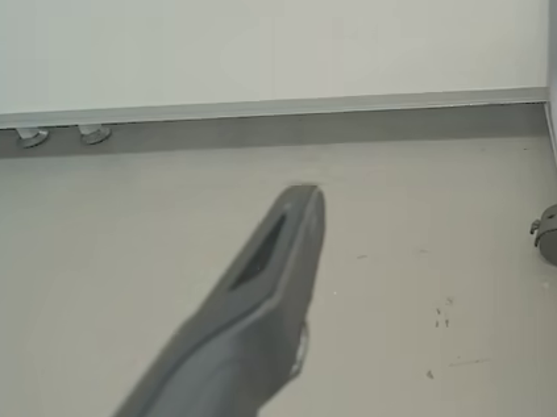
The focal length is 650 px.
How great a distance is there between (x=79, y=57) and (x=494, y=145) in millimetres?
475

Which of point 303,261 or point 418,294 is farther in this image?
point 418,294

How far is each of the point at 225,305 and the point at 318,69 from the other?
25.30 inches

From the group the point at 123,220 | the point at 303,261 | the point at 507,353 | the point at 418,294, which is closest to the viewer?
the point at 303,261

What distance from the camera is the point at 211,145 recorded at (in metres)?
0.848

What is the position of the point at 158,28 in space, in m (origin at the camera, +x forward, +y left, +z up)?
(0.718, 0.124, 0.193)

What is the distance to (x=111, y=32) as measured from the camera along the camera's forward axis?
0.734 m

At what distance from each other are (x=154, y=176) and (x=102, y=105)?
0.333 feet

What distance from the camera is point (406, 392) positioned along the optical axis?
1.737ft

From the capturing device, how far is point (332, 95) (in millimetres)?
726

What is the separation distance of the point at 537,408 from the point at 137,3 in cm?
54.8

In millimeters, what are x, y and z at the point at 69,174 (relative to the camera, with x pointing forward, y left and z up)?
(872, 251, 45)

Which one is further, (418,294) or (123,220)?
(123,220)

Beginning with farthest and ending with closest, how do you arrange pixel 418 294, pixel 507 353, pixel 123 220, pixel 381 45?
pixel 123 220 → pixel 381 45 → pixel 418 294 → pixel 507 353

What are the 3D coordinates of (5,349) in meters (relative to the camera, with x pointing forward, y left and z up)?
(0.685, 0.247, -0.129)

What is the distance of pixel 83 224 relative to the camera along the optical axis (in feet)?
2.600

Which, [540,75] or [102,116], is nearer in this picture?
[540,75]

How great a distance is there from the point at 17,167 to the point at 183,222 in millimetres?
282

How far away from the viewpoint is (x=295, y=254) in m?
0.096

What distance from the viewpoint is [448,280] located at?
0.595 m

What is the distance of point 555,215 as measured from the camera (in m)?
0.569

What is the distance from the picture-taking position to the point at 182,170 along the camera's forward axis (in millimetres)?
824

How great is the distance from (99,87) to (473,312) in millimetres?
494
